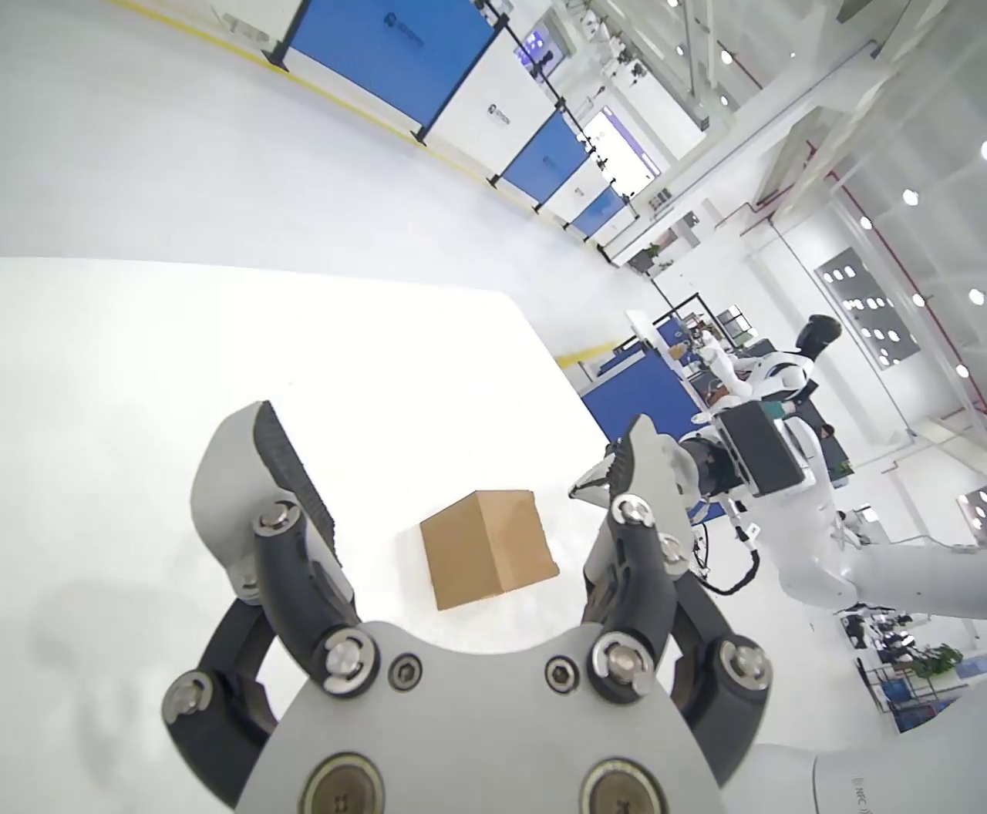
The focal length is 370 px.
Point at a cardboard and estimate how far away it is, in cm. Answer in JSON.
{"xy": [484, 546], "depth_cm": 29.9}
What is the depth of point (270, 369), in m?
0.325
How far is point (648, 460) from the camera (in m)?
0.101
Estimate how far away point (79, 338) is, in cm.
23.0
